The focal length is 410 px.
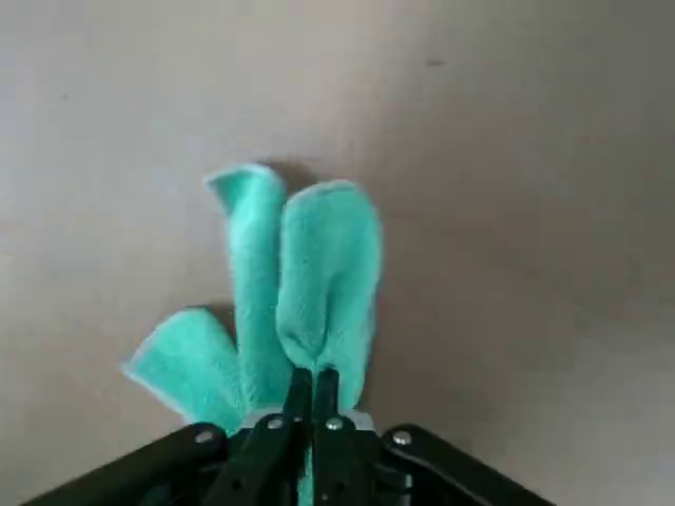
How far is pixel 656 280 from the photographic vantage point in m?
0.21

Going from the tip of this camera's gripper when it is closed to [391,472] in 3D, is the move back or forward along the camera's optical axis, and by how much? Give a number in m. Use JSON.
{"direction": "back", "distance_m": 0.056}

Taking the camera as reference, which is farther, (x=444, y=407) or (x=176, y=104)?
(x=444, y=407)

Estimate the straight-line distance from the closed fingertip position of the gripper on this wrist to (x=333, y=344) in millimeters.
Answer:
22

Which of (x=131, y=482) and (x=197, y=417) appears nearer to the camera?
(x=131, y=482)

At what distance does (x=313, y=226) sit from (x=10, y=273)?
20.4 cm

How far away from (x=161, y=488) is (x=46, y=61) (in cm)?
23.0

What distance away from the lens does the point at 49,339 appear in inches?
10.11

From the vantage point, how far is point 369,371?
0.787 feet

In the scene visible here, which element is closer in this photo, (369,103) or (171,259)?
(369,103)

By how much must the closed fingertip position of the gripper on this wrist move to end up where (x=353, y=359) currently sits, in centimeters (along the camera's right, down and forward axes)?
(1.4, -0.8, 1.8)

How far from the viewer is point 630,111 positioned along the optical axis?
7.59 inches

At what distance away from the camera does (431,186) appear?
211 millimetres

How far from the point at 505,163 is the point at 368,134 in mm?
70

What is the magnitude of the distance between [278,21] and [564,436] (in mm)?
276

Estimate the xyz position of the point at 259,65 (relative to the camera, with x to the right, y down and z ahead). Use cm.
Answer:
(-4.0, -9.7, 20.5)

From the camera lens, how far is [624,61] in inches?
7.42

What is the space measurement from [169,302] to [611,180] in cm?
24.7

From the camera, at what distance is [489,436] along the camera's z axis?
242 millimetres

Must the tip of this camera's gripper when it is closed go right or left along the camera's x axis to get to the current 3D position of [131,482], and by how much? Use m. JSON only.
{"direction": "left", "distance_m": 0.036}

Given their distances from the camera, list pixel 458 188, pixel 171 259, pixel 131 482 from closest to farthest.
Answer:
pixel 131 482, pixel 458 188, pixel 171 259

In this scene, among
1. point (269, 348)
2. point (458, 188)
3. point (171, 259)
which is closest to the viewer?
point (269, 348)

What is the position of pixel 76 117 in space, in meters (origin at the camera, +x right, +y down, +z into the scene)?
(-0.143, -0.077, 0.221)

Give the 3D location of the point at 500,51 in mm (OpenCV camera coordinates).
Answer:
(76, -99, 193)

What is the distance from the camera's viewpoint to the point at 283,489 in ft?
0.34

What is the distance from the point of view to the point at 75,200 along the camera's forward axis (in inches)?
9.15

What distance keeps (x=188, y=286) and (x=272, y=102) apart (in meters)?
0.11
